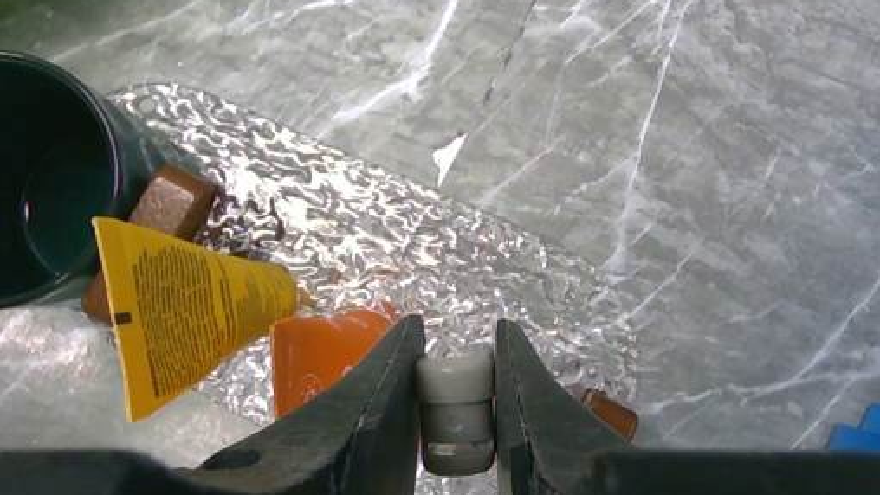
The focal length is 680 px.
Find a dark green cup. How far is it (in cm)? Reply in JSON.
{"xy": [25, 156], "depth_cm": 28.8}
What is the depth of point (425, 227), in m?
0.320
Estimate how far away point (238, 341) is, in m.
0.199
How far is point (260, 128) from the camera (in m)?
0.321
